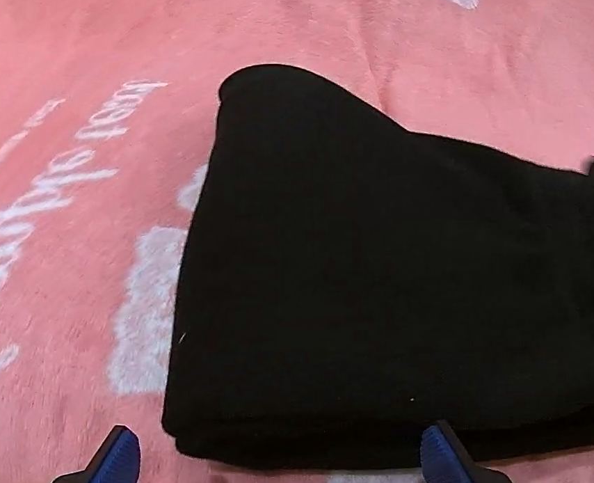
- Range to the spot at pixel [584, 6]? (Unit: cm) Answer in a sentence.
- The camera's distance to the spot at pixel [584, 6] comes out to 45.8 cm.
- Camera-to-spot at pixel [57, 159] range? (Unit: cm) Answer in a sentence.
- The camera sees the spot at pixel [57, 159] at a depth of 24.0 cm.
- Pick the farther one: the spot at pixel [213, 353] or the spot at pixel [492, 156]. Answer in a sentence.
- Measured from the camera, the farther of the spot at pixel [213, 353] and the spot at pixel [492, 156] is the spot at pixel [492, 156].
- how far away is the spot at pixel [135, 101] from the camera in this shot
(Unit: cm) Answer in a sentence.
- Looking through the camera, the spot at pixel [135, 101] is about 29.6 cm away.
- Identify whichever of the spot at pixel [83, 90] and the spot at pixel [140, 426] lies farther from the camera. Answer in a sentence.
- For the spot at pixel [83, 90] versus the spot at pixel [140, 426], the deeper object is the spot at pixel [83, 90].
